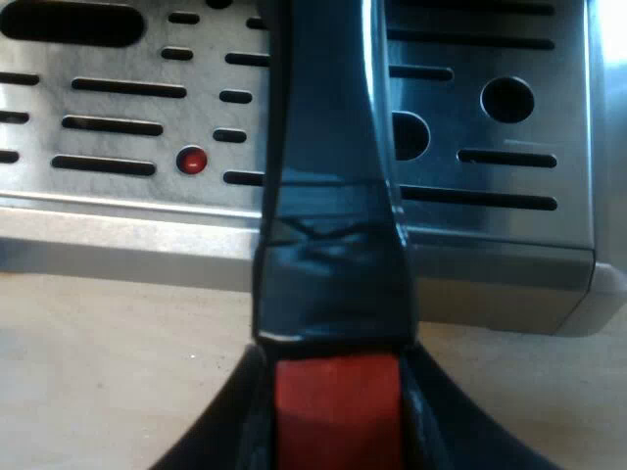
Query: Tell me the distance from the viewpoint to the spot at column 564, row 234. Use cm. Digits only.
Result: 20.3
Query: Please compare the spot at column 572, row 396 and the spot at column 429, row 184 and say which is nearer to the camera.
Result: spot at column 429, row 184
Query: Estimate the camera's range to the spot at column 504, row 121. Use cm. Digits only.
Result: 21.8
Query: Which is nearer in depth, the spot at column 423, row 307 or the spot at column 370, row 448?
Result: spot at column 370, row 448
Query: how about the spot at column 506, row 129, is it farther than 10 cm from the camera
(Y/N)
Result: Y
Query: Determine the distance from the spot at column 564, row 234 to the spot at column 572, row 396. Use cm. Digits only.
Result: 7.9
